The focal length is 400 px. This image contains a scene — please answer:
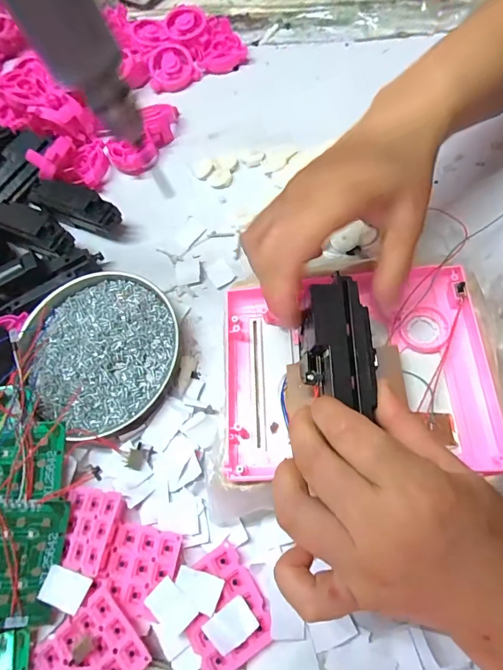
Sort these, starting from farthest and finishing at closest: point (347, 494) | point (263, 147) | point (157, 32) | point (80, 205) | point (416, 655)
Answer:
point (157, 32) > point (263, 147) > point (80, 205) > point (416, 655) > point (347, 494)

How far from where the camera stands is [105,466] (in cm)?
29.7

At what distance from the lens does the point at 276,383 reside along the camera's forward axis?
273mm

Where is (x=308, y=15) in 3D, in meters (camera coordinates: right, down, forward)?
(0.064, -0.359, 0.448)

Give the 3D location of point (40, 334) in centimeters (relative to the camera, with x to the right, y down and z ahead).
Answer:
(-17.8, 0.0, 33.7)

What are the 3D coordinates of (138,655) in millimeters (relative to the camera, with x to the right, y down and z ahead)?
(-67, 190, 237)

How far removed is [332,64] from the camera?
0.429m

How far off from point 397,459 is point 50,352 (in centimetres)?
28.4

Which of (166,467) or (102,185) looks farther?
(102,185)

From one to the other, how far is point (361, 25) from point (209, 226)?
0.290 meters

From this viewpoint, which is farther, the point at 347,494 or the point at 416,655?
the point at 416,655

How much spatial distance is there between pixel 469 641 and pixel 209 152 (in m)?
0.417

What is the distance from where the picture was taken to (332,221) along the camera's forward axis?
204 millimetres

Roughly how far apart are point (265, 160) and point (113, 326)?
0.213 m

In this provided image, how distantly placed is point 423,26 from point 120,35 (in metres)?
0.336

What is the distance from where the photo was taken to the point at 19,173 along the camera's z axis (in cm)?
39.6

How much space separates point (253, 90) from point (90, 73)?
12.06 inches

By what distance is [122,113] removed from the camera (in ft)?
0.640

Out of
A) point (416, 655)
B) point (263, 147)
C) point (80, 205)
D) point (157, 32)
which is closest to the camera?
point (416, 655)

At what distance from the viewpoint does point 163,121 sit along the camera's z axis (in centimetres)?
40.0

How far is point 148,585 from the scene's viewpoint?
0.254 meters

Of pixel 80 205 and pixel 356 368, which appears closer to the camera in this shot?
pixel 356 368

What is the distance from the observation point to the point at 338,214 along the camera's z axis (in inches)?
8.05
